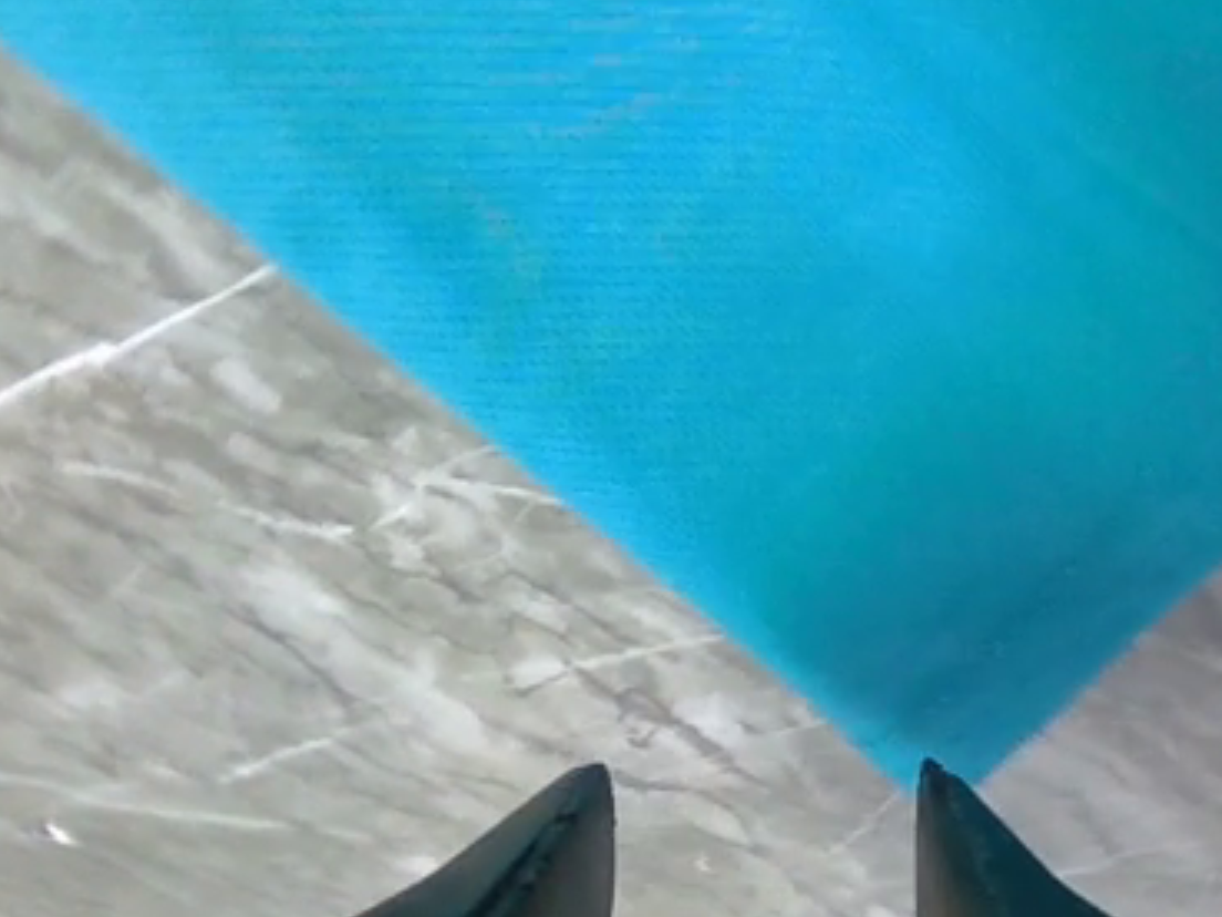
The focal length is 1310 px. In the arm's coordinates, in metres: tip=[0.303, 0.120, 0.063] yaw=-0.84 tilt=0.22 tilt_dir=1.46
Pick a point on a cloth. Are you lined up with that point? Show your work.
Cloth: at (938, 237)
Where the gripper would land: (815, 583)
Offset right in the image ≈ 0.014 m
Offset up in the image ≈ 0.047 m
Image right, in the arm's axes = (cos(yaw), sin(yaw)) = (cos(-0.84), sin(-0.84)) = (0.667, -0.745)
Image up, in the arm's axes = (-sin(yaw), cos(yaw)) = (0.745, 0.667)
Move = offset right × image right + offset up × image up = 0.014 × (0.667, -0.745) + 0.047 × (0.745, 0.667) = (0.044, 0.021) m
Target = tip + move = (0.303, 0.120) + (0.044, 0.021) = (0.347, 0.141) m
Distance to move = √(0.044² + 0.021²) = 0.049 m
Lined up (within 0.02 m)? 0.049 ≥ 0.02, so no
